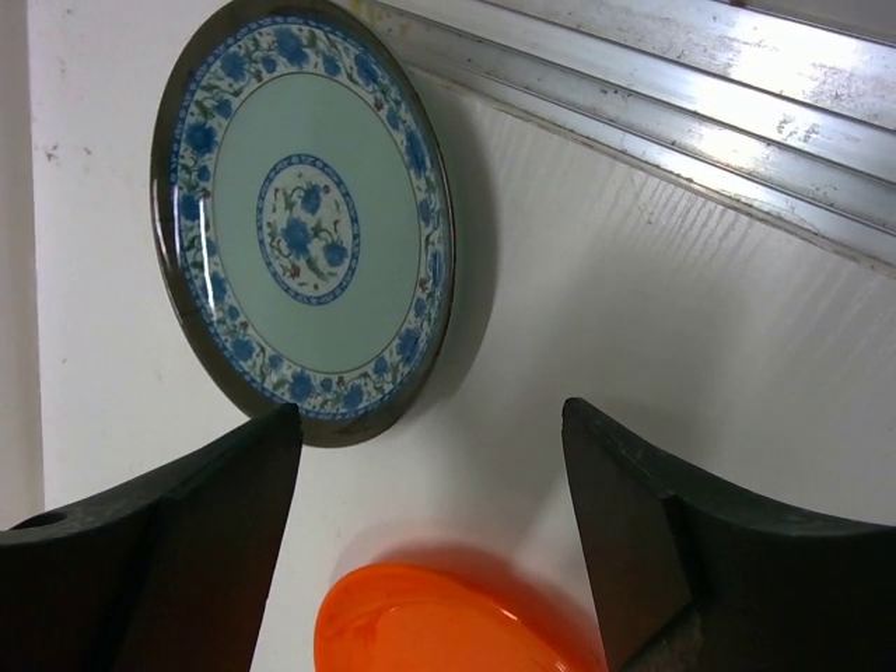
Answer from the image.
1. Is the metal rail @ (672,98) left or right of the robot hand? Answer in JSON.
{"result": "right"}
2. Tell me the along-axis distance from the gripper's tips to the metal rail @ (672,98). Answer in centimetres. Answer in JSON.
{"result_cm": 4.9}
